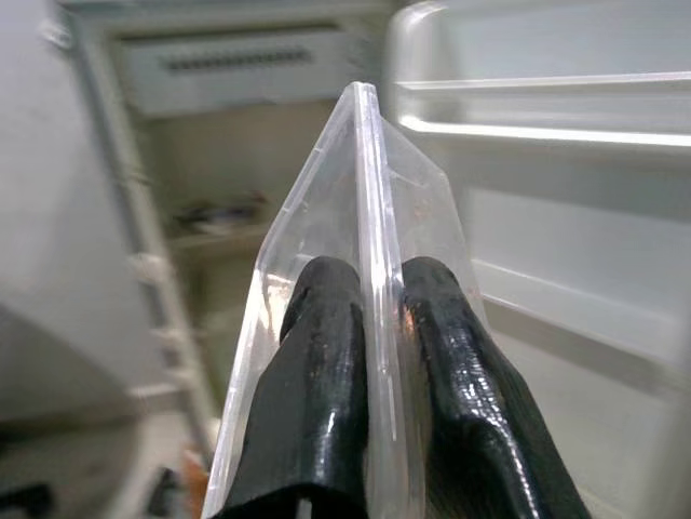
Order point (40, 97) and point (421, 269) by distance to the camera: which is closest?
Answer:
Point (421, 269)
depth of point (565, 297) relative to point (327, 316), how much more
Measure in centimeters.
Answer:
41.9 centimetres
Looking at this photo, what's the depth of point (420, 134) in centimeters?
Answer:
52.3 centimetres
